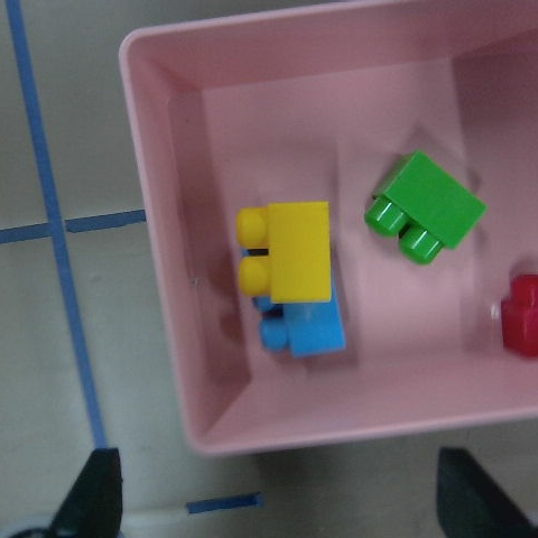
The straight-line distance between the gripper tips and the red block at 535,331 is twenty-eight centimetres.
